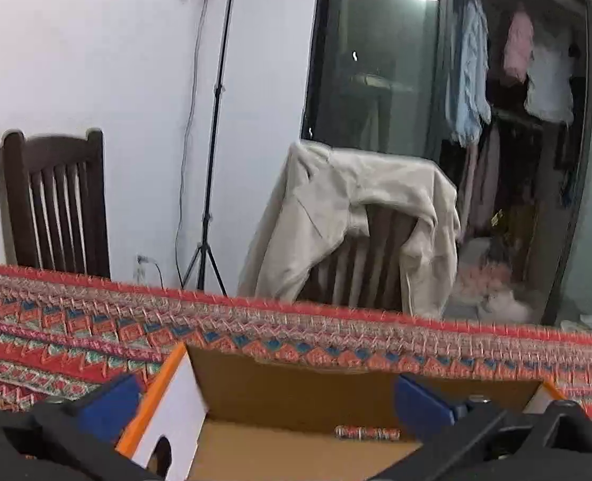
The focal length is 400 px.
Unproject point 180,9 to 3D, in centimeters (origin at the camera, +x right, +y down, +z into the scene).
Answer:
(-45.9, -98.6, 141.7)

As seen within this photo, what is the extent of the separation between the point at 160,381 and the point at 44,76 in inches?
31.01

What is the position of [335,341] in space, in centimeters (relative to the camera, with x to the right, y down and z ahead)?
(4.9, 12.2, 47.0)

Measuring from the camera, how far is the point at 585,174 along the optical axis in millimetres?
1907

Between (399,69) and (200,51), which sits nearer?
(200,51)

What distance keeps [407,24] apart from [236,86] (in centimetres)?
95.4

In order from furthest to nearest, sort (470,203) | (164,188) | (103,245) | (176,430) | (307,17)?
1. (470,203)
2. (307,17)
3. (164,188)
4. (103,245)
5. (176,430)

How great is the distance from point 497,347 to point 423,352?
0.135 meters

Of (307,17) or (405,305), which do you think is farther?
(307,17)

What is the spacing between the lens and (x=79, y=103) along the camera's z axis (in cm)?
85.2

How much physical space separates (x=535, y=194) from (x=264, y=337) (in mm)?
3918

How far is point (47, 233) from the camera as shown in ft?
2.408

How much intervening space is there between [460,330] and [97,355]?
491 mm

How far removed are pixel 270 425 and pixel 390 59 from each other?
1.932 meters

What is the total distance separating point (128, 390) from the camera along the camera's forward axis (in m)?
0.111

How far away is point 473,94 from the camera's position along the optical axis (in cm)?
224.7

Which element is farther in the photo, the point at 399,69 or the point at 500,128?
the point at 500,128

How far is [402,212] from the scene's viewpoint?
108.4cm

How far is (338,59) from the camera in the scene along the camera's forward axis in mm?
1806

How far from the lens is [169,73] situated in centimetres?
140.3

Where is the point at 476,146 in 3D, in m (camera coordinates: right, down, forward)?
(1.445, -0.775, 2.893)

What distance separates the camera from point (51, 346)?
13.99 inches

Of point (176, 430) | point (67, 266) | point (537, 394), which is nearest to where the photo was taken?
point (176, 430)
